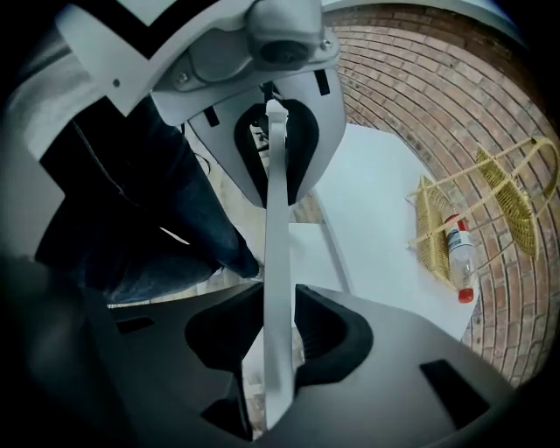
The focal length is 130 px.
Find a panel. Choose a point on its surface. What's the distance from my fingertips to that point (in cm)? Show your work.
Where the fingertips would meet: pixel (274, 284), depth ≈ 10.7 cm
Panel: pixel (276, 246), depth ≈ 9.9 cm
Ahead = object depth - fingertip depth = 9.9 - 10.7 = -0.8 cm
Right of the fingertips ≈ 0.3 cm
Down from the fingertips ≈ -3.4 cm
Straight-line distance = √(ahead² + right² + down²) = √((-0.8)² + 0.3² + (-3.4)²) = 3.5 cm
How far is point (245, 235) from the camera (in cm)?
92.9
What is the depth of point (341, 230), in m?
0.204
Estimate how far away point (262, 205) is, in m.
0.124
